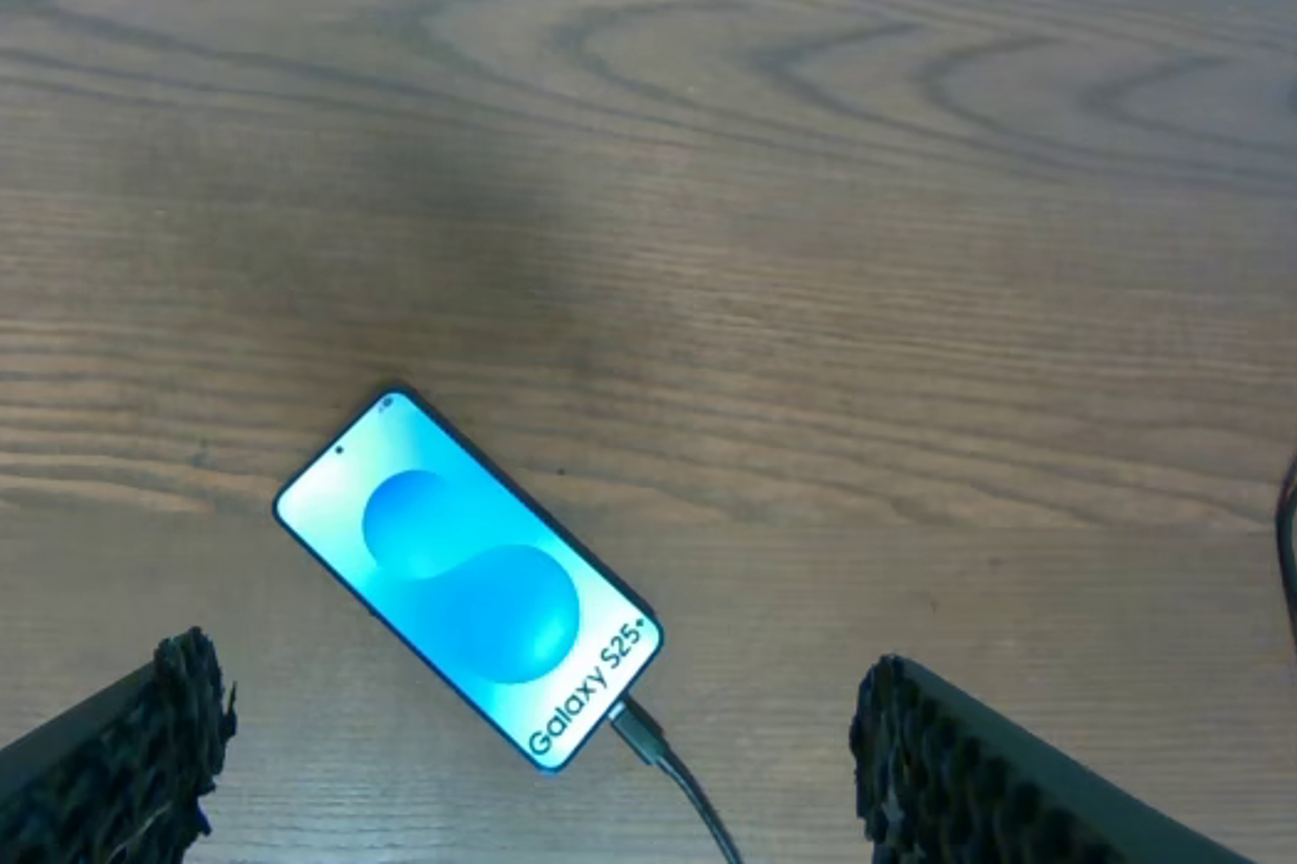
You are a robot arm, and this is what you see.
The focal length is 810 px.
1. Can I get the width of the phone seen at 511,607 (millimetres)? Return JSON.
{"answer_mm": 74}
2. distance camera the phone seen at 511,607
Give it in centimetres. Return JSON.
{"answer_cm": 32.4}
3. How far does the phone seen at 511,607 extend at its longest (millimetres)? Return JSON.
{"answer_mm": 155}
